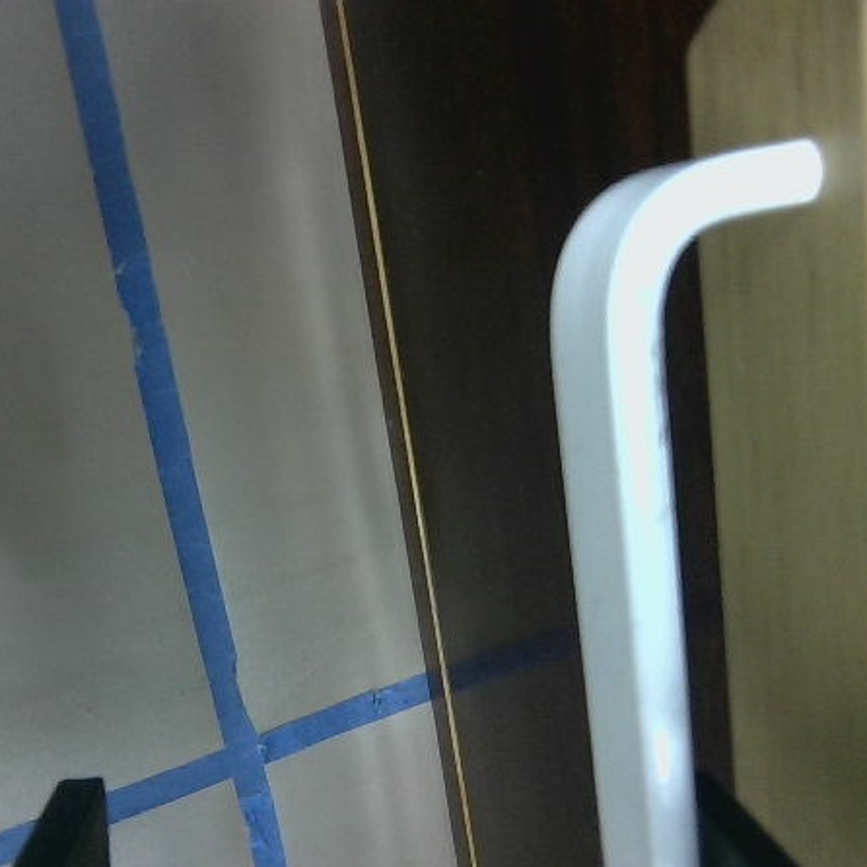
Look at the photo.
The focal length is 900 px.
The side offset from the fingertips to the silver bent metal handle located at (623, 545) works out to 3 centimeters to the right.
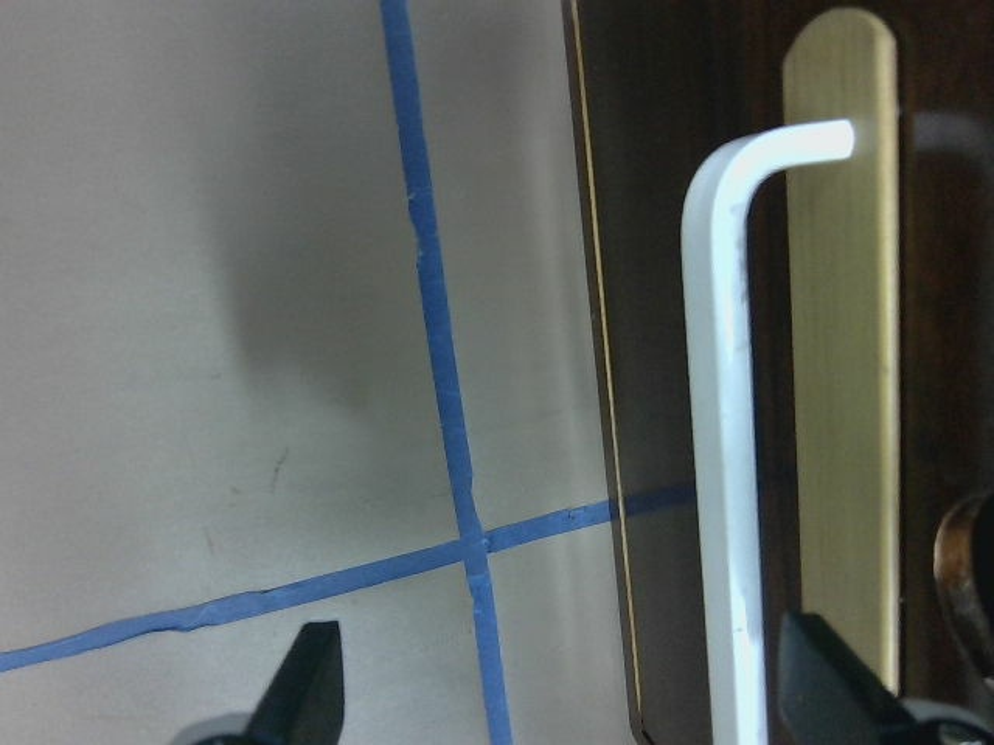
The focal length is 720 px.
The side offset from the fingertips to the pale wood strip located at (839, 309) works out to 6 centimeters to the right.
